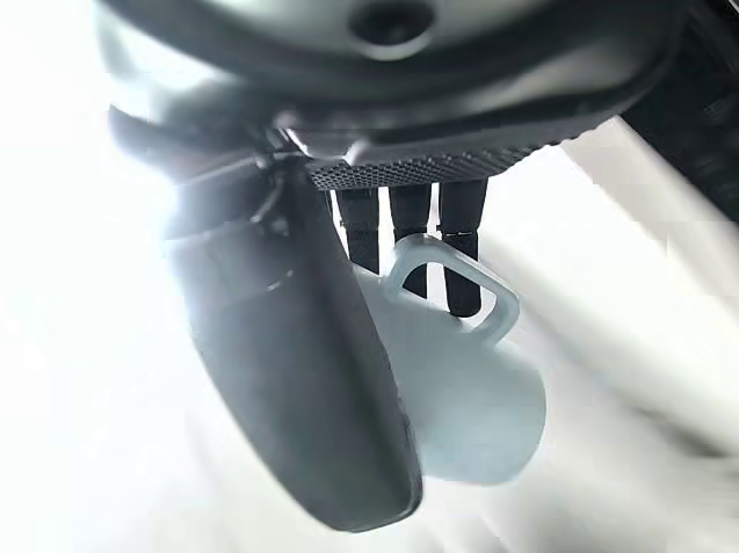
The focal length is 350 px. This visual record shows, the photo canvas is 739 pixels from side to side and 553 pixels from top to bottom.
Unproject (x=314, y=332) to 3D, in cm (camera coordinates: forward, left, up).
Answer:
(7.1, 1.1, -1.1)

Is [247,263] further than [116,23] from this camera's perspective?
Yes

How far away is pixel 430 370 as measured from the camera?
0.109m

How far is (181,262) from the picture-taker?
2.53 inches

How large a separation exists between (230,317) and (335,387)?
2.7 centimetres

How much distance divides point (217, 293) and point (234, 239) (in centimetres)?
1.1

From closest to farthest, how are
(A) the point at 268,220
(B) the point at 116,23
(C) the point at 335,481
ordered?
(B) the point at 116,23, (A) the point at 268,220, (C) the point at 335,481

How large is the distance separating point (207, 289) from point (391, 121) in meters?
0.045

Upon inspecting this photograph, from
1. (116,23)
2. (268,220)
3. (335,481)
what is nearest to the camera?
(116,23)

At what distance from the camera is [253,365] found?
7.1cm

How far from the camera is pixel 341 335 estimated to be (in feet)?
0.239

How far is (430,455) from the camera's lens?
106 mm

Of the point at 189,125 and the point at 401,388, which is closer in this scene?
the point at 189,125

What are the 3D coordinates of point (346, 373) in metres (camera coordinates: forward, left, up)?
(0.075, 0.005, -0.021)

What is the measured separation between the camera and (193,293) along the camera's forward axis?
0.066 m

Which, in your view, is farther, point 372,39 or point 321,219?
point 321,219

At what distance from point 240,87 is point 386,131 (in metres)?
0.022

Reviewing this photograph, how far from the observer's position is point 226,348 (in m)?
0.070

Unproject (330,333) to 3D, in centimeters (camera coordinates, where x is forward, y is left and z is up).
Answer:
(7.2, 0.8, -1.2)

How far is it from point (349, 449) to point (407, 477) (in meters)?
0.021

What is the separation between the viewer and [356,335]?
75 mm

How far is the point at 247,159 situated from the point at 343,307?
33 millimetres

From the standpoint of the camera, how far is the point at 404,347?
0.108 m
